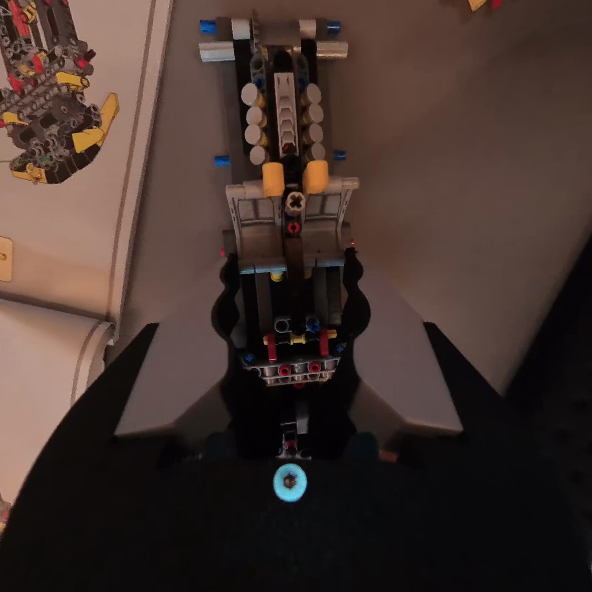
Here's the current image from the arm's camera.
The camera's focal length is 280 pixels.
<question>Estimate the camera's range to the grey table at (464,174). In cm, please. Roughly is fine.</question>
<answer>Roughly 16 cm.</answer>
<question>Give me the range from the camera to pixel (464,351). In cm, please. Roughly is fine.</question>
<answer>Roughly 18 cm.</answer>
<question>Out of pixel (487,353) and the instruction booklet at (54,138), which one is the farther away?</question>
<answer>Pixel (487,353).</answer>
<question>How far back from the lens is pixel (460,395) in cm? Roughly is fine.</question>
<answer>Roughly 7 cm.</answer>
